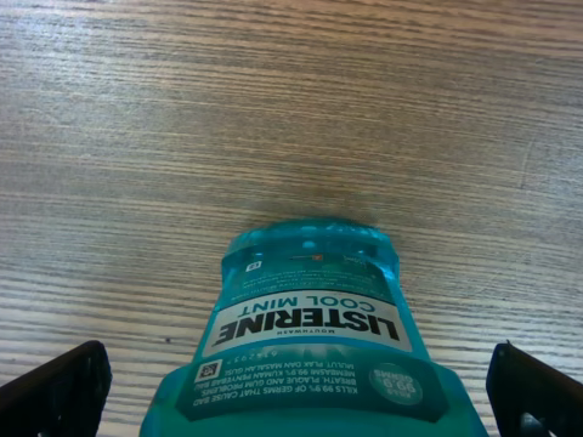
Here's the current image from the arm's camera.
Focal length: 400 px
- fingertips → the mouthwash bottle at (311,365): 0.8 centimeters
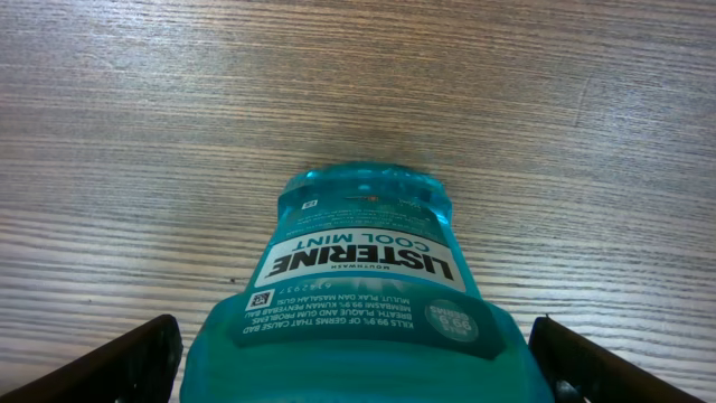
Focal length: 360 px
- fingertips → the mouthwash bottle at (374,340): 2.7 centimeters
